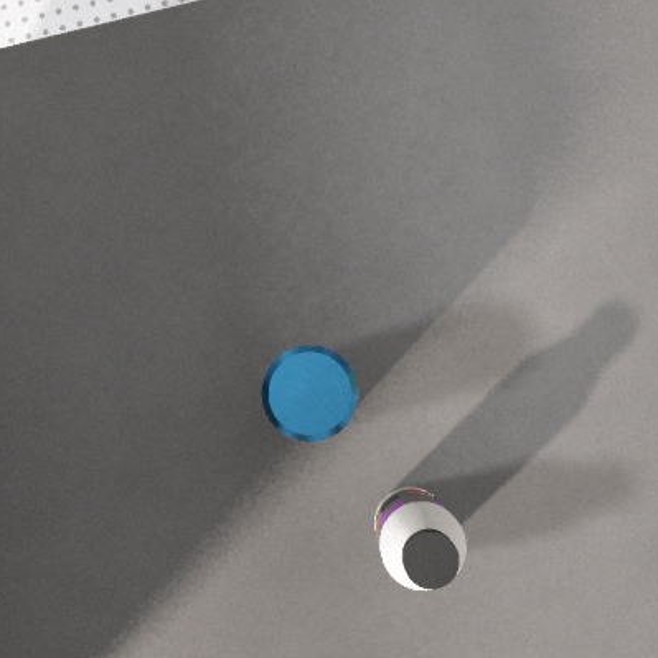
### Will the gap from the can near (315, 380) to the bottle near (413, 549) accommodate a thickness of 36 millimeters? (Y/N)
Y.

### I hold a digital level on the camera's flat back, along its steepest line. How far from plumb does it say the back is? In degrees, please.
86

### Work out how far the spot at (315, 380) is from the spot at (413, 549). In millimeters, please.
104

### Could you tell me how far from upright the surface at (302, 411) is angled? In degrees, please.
90

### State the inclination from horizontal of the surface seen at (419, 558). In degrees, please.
0

